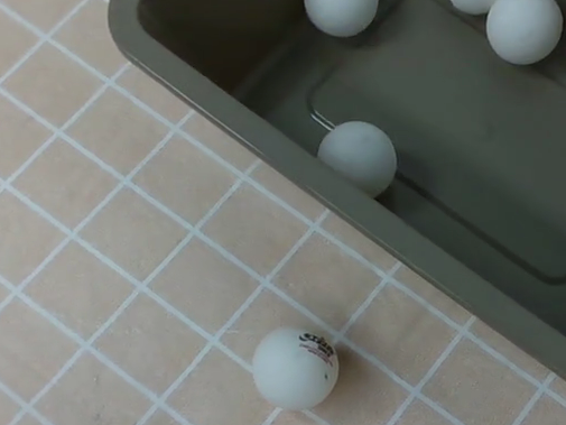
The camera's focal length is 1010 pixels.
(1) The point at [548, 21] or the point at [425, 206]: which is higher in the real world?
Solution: Of the point at [548, 21] and the point at [425, 206], the point at [548, 21] is higher.
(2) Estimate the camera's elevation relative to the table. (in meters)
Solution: The lens's height over the table is 0.476 m.
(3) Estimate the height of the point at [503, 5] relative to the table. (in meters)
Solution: Relative to the table, the height of the point at [503, 5] is 0.033 m.
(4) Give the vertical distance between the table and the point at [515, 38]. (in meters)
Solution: Relative to the table, the height of the point at [515, 38] is 0.029 m.
